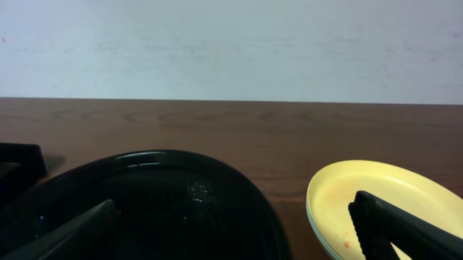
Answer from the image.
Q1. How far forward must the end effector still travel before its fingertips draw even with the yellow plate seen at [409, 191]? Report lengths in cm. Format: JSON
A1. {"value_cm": 18.3}

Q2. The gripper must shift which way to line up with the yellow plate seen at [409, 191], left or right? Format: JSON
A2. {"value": "right"}

